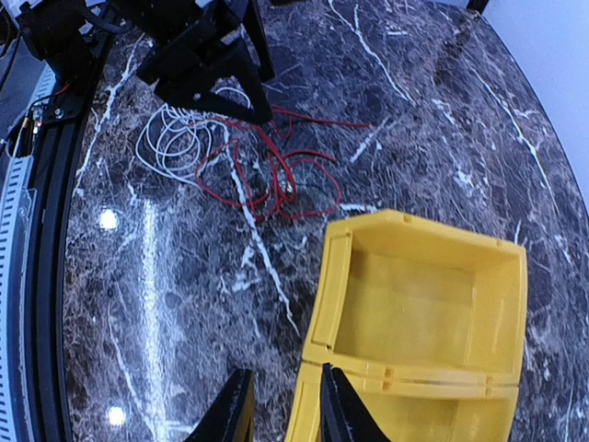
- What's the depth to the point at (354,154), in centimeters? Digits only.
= 33.5
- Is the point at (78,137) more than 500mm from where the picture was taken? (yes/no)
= no
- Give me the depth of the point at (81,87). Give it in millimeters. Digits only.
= 349
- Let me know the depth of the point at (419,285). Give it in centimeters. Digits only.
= 28.5
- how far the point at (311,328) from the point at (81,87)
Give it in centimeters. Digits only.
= 42.3
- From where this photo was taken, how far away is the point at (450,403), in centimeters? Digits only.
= 24.6
